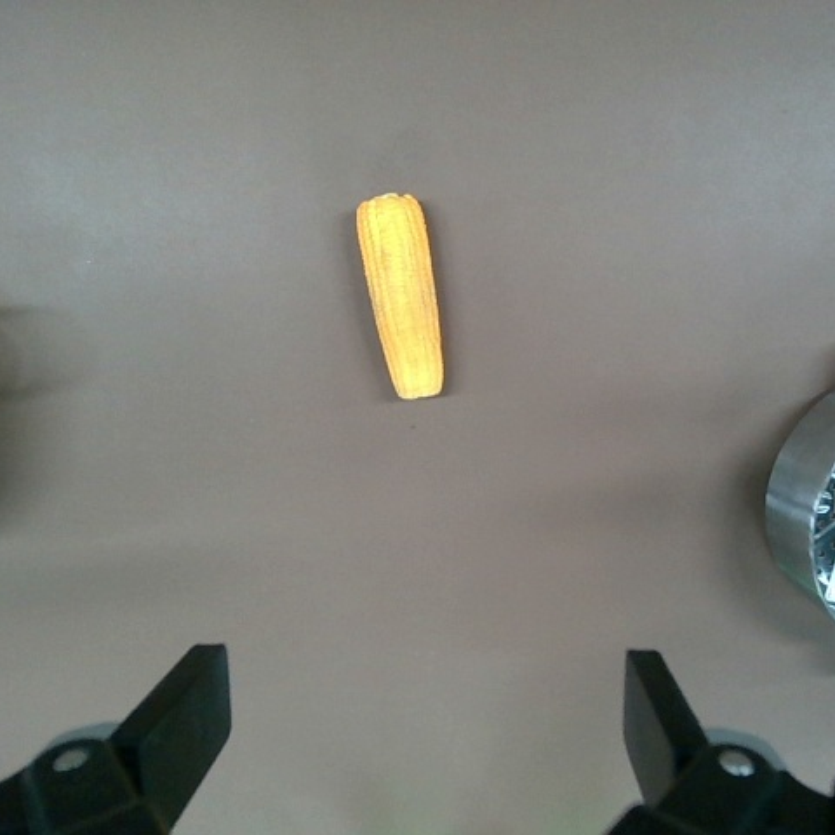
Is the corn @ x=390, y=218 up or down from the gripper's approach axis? You'd move up.
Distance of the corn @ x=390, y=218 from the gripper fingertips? I estimate 39.0 centimeters.
